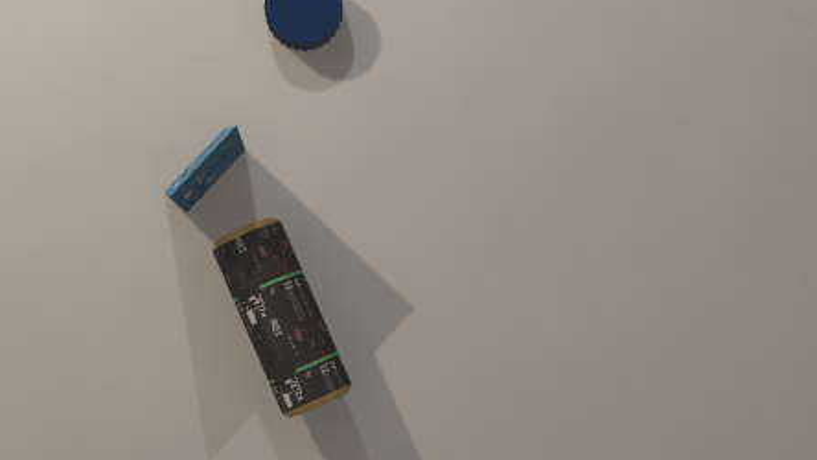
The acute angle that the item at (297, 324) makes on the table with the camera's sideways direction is 66 degrees.
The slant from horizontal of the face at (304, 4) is 0 degrees.
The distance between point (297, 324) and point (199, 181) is 12.0 cm.
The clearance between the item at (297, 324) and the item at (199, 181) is 3.4 cm.
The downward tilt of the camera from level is 82 degrees.
